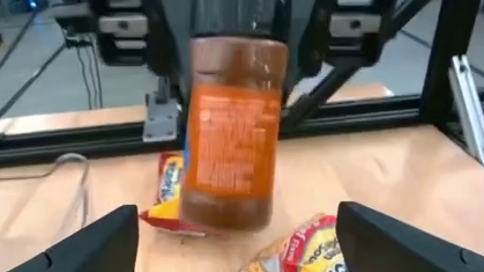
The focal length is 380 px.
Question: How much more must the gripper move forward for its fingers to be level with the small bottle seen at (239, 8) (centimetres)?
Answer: 5.5 centimetres

